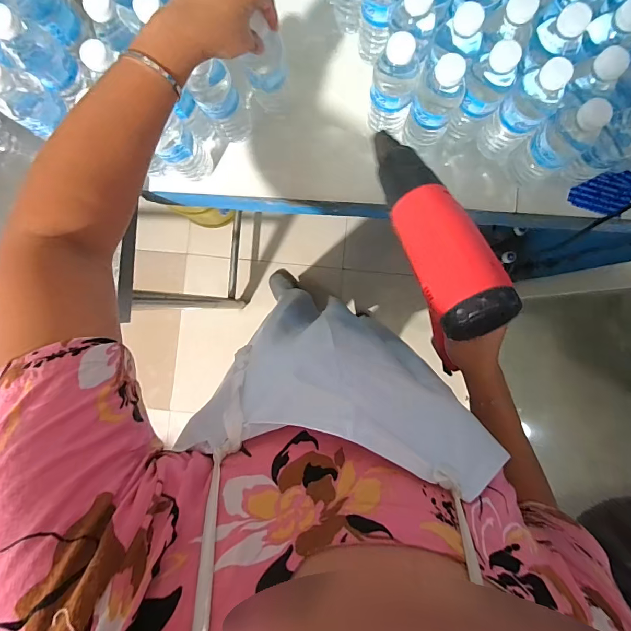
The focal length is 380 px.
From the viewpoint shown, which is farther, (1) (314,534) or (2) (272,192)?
(2) (272,192)

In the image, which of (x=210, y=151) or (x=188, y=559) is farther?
(x=210, y=151)

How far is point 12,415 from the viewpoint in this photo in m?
0.205

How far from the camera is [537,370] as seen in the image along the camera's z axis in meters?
1.606

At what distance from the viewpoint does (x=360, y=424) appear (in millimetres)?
258

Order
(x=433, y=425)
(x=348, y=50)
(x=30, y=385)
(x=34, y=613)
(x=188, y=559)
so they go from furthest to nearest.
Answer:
(x=348, y=50)
(x=433, y=425)
(x=30, y=385)
(x=188, y=559)
(x=34, y=613)

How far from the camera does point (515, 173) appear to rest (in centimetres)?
54.4

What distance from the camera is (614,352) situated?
1345 millimetres

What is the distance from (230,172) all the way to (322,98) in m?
0.185

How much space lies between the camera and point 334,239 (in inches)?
55.34

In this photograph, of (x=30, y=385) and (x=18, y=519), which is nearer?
(x=18, y=519)

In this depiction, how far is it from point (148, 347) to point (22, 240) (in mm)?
1261

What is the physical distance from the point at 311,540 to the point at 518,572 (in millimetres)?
134

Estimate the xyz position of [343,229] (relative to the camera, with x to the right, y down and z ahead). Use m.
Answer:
(0.108, -0.323, 1.391)

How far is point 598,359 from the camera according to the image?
1.391 meters

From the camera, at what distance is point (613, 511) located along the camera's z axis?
131.6 centimetres

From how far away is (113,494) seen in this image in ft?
0.633

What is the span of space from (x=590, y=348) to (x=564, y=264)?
711 mm

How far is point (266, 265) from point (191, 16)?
1.121m

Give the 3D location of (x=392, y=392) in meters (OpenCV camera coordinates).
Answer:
(0.068, 0.066, 0.330)

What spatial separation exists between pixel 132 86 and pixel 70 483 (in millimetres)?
285

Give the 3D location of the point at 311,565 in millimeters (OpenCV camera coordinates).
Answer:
(-2, 125, 194)

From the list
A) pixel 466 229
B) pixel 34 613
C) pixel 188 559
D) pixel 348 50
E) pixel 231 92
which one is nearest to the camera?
pixel 34 613
